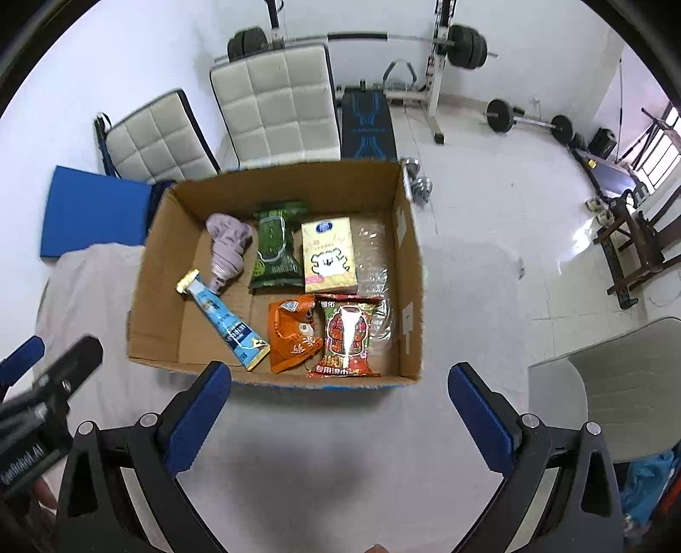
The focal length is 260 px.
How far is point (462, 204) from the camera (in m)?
1.219
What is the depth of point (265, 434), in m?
0.286
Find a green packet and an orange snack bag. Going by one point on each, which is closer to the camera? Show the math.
Green packet: pixel (277, 267), depth ≈ 32.5 cm
Orange snack bag: pixel (294, 342), depth ≈ 28.4 cm
Compare the depths: 28.4 < 32.5
Answer: orange snack bag
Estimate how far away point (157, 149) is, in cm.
66.4
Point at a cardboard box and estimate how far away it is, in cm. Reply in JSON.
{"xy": [171, 334], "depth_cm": 31.3}
